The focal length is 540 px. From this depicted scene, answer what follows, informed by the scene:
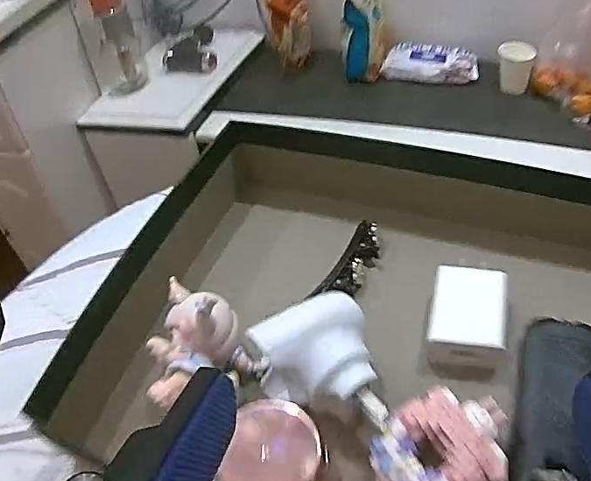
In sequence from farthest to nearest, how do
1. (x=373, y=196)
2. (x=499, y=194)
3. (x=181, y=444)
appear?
(x=373, y=196) > (x=499, y=194) > (x=181, y=444)

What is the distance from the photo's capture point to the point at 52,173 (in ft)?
3.528

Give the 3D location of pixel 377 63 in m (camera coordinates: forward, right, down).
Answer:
(1.067, 0.161, -0.365)

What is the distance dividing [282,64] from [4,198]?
72.3 centimetres

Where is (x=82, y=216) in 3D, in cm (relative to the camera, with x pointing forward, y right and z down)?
(119.2, -49.9, -5.3)

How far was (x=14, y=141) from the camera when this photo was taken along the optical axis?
3.221 feet

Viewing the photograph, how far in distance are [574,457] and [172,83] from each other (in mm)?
1083

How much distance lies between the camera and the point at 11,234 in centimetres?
126.3

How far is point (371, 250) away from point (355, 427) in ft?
0.364

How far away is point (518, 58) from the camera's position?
0.933m

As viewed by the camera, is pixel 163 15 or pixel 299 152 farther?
pixel 163 15

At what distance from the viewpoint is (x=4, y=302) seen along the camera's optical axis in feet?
1.207

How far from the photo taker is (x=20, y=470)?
0.887 ft

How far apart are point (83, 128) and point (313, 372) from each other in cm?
104.3

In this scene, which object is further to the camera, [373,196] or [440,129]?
[440,129]

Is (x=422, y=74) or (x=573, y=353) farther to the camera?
(x=422, y=74)

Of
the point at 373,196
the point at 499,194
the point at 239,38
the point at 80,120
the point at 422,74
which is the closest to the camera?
the point at 499,194

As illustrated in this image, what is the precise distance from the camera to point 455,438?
21.8 cm

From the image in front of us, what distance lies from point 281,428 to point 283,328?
50 millimetres

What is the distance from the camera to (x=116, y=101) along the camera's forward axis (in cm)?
112.3

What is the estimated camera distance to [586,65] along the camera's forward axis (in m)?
0.894

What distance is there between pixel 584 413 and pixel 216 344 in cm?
19.9

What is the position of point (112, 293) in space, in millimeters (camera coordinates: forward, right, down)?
(286, -102, 28)
